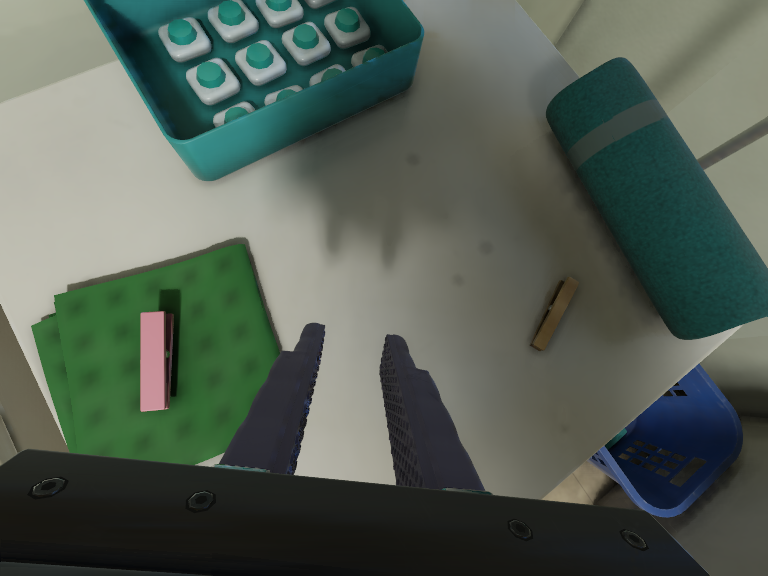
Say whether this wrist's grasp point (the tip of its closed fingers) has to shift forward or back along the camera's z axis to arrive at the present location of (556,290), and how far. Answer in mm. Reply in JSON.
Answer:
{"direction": "forward", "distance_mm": 128}

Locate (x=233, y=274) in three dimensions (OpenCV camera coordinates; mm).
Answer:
(-125, -11, 293)

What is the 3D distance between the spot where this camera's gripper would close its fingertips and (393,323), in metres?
0.110

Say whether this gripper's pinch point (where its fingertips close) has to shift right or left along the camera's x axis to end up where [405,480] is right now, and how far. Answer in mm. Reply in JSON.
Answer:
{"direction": "right", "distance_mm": 25}

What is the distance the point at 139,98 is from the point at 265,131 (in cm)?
14.3

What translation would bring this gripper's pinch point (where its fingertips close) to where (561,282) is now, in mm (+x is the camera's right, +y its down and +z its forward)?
(186, -40, 130)

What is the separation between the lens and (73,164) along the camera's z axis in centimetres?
31.4

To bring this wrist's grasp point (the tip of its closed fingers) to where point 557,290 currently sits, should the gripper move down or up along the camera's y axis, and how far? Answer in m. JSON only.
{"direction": "up", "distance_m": 0.033}

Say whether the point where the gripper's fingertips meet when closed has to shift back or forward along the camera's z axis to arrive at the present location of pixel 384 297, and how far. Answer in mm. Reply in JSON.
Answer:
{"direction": "forward", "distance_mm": 112}

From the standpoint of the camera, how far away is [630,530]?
7.2 centimetres

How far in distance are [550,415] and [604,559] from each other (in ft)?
0.893

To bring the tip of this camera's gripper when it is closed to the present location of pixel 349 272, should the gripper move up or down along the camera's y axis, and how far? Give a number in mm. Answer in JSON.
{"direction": "up", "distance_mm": 49}

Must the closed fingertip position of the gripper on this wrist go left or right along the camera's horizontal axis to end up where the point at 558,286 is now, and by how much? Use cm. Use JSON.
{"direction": "right", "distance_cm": 18.2}

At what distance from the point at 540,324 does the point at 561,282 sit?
4.7 cm

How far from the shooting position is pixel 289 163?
33.7 centimetres

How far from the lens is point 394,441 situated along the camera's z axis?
5.24 inches

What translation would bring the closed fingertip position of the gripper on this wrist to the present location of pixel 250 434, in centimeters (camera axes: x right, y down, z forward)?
(-1.8, 0.5, -10.9)

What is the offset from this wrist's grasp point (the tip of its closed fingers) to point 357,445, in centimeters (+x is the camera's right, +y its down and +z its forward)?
(-0.3, 9.2, 8.1)

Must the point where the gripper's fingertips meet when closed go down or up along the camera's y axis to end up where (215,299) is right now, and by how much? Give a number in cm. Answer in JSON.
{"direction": "up", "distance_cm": 2.6}

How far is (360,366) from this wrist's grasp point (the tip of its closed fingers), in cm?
10.1
